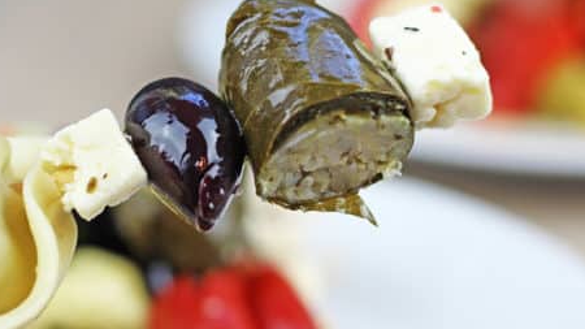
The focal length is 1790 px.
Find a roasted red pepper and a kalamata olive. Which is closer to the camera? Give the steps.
Roasted red pepper: at (531, 29), depth ≈ 42.5 cm
Kalamata olive: at (187, 147), depth ≈ 24.4 cm
Depths: 24.4 < 42.5
Answer: kalamata olive
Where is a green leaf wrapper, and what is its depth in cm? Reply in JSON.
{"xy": [311, 104], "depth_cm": 24.2}
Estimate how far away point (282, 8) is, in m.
0.257
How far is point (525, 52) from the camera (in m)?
0.419
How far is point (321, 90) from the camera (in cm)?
24.3
